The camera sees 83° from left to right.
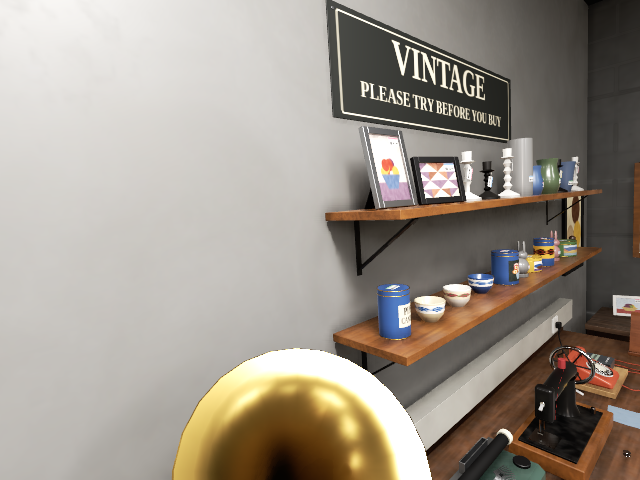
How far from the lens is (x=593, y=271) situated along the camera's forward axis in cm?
276.9

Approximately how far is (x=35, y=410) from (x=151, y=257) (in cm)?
28.7

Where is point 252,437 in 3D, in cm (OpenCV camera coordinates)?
(-9.8, 28.6, 52.5)

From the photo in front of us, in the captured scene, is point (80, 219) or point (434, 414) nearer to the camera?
point (80, 219)

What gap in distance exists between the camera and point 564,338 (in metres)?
2.211

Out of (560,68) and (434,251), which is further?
(560,68)

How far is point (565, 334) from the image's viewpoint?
7.449 ft

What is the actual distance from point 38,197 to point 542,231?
231.5cm

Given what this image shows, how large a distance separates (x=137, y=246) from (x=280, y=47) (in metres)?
0.554

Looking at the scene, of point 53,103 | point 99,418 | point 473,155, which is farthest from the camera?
point 473,155

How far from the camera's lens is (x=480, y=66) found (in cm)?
151.6

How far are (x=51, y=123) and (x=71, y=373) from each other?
1.316 feet

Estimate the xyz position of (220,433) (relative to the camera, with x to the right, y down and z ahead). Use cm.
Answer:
(-13.5, 26.2, 49.2)

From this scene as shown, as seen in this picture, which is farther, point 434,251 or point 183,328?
point 434,251

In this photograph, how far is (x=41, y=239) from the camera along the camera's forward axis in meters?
0.562

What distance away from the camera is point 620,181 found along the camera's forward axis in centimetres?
258.9

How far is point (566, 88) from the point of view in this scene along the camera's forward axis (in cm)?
232.7

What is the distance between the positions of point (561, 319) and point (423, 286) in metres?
1.399

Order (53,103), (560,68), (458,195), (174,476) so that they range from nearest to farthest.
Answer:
(174,476) → (53,103) → (458,195) → (560,68)

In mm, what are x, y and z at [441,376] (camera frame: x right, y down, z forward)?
(464, 522, 1386)

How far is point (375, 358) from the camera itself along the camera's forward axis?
111.7 centimetres

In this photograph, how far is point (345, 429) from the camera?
560 millimetres

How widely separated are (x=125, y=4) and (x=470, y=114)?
1269 mm
